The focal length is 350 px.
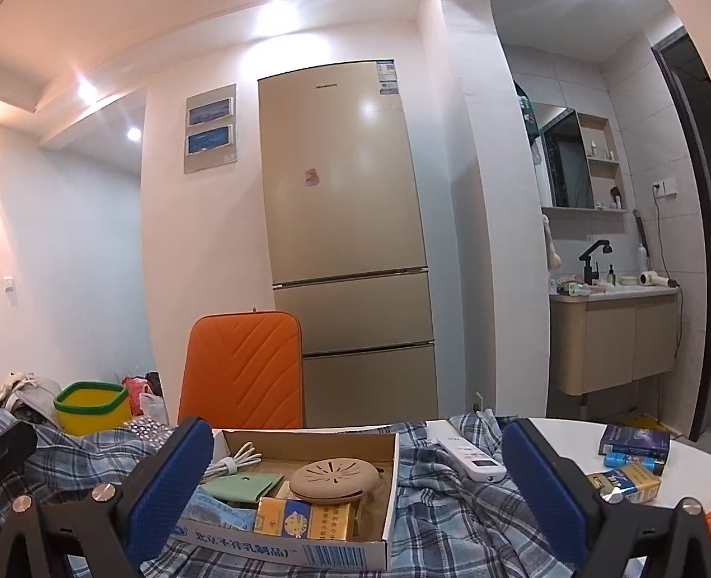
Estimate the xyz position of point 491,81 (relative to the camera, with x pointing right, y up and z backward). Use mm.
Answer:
(557, 873, -1159)

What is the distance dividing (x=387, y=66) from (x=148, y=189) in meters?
1.467

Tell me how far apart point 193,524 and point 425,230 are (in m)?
1.584

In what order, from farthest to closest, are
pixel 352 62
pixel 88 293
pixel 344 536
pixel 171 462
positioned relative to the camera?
pixel 88 293, pixel 352 62, pixel 344 536, pixel 171 462

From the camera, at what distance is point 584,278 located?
1.548 m

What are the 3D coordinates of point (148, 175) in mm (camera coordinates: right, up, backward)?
(-1210, 696, -1689)

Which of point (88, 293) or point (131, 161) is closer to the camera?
point (88, 293)

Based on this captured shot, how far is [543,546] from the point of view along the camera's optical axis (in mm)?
177

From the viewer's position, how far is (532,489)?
2.83 inches

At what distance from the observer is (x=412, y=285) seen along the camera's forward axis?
113.2 cm

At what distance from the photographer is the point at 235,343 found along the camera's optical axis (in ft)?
2.461

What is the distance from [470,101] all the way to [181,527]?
1.487 metres

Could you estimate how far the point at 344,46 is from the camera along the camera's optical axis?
63.58 inches

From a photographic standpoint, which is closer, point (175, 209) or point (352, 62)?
point (352, 62)

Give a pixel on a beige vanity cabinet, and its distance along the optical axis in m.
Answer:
[617, 338], 1.152 m

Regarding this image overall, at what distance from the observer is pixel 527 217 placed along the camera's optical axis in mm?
1177

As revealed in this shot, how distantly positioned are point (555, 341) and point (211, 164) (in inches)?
74.91

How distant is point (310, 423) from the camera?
1.159 meters
